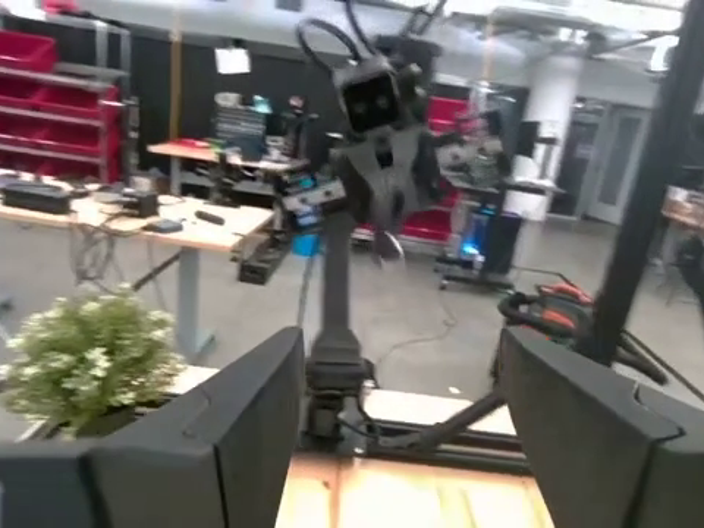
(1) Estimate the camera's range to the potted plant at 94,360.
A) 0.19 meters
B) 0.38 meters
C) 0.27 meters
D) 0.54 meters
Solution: D)
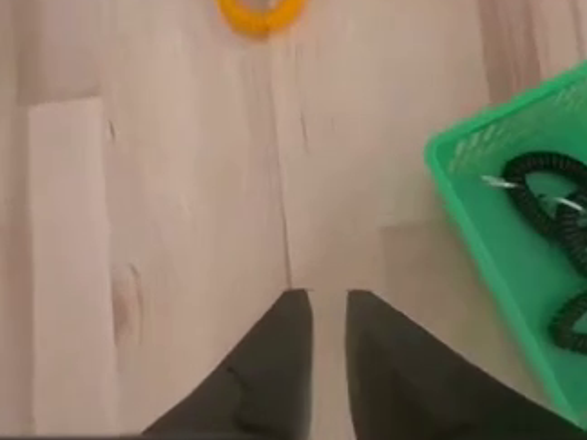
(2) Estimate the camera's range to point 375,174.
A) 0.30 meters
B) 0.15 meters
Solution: A)
